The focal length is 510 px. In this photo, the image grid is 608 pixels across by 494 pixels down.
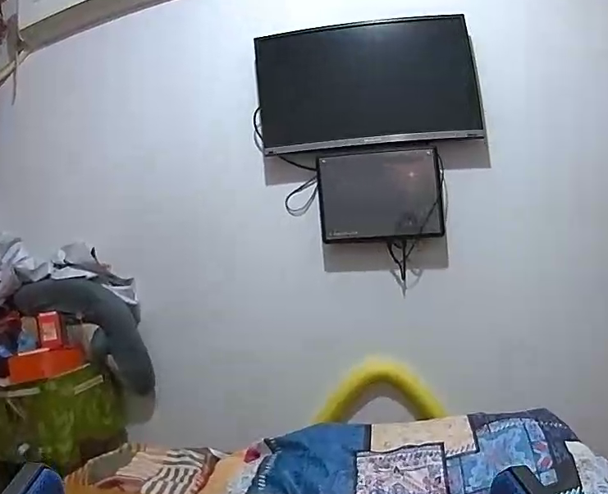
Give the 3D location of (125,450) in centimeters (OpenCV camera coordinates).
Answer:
(-47.0, 52.7, 120.2)

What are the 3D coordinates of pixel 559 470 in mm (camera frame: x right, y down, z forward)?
(434, 352, 709)

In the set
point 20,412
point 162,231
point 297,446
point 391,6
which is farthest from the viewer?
point 162,231

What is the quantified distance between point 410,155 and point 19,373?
4.807 feet

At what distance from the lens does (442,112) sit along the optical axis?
156.2 cm

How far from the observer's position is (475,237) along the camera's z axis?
161.4 centimetres

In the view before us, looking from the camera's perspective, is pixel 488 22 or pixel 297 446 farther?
pixel 488 22

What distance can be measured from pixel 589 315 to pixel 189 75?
166.4 centimetres

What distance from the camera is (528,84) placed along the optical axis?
5.131 feet

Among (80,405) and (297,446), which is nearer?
(297,446)

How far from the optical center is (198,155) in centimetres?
181.3

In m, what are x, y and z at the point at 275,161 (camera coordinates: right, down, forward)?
(-0.097, -0.300, 1.753)

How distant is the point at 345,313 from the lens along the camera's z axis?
170.9 cm

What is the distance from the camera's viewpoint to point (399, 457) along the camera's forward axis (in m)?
0.875

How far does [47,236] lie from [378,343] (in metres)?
1.415

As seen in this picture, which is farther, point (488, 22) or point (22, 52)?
point (22, 52)

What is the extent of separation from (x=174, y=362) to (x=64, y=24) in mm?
1531

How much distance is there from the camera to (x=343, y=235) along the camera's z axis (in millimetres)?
1631

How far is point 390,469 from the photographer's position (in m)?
0.849

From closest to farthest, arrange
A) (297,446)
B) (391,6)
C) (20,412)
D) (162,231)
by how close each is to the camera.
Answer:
(297,446), (20,412), (391,6), (162,231)

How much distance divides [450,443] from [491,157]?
3.424 feet

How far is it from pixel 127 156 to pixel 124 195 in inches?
6.13

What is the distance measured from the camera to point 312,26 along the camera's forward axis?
67.50 inches
